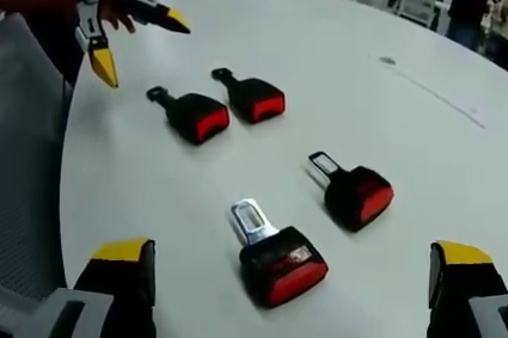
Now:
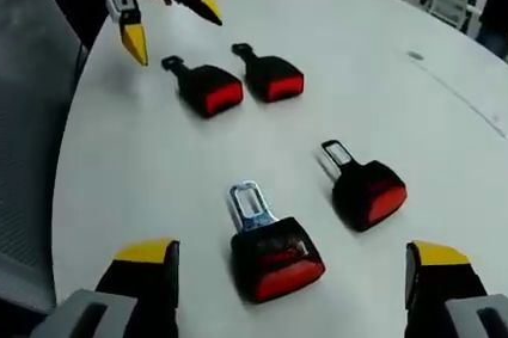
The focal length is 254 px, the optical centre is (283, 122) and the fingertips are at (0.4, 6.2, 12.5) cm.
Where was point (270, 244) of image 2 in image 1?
[275, 252]
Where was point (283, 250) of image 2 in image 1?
[288, 256]
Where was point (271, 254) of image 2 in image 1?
[277, 262]
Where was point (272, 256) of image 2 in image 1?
[278, 264]
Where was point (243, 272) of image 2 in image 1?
[253, 282]
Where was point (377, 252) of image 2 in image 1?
[372, 248]
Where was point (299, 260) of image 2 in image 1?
[304, 264]
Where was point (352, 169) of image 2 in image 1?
[339, 176]
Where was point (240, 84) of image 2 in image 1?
[226, 108]
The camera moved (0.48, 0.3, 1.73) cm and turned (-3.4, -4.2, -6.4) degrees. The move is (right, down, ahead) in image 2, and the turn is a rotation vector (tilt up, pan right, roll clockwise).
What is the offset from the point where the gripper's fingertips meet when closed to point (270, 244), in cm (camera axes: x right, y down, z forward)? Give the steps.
Same point in image 1: (275, 252)
Lens distortion: too large to triangulate
Estimated depth ≈ 14.1 cm
Right of the camera ≈ -0.8 cm
Down from the camera ≈ 7.3 cm
From the fingertips = (right, down, depth) − fingertips = (-0.8, 7.3, 14.1) − (0.4, 6.2, 12.5) = (-1.2, 1.1, 1.6) cm
Between the fingers? no
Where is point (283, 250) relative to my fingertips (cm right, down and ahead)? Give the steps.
Same point in image 1: (288, 256)
Lens distortion: too large to triangulate
Estimated depth ≈ 13.8 cm
Right of the camera ≈ 0.0 cm
Down from the camera ≈ 7.6 cm
From the fingertips = (right, down, depth) − fingertips = (0.0, 7.6, 13.8) − (0.4, 6.2, 12.5) = (-0.4, 1.4, 1.3) cm
Between the fingers? maybe
